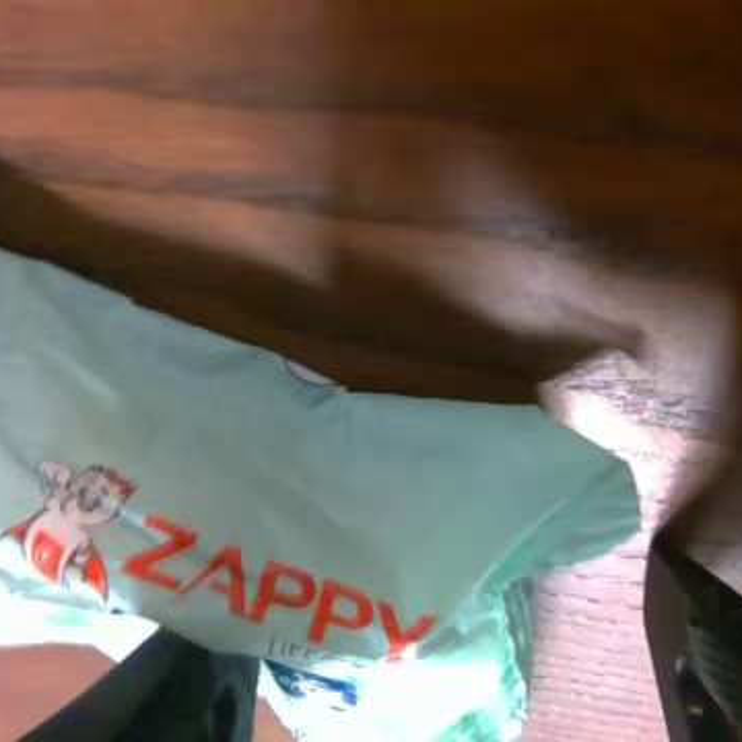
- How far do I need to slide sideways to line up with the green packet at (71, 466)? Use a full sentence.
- The lateral offset of the green packet at (71, 466) from the gripper fingertips is 4.2 cm to the left.
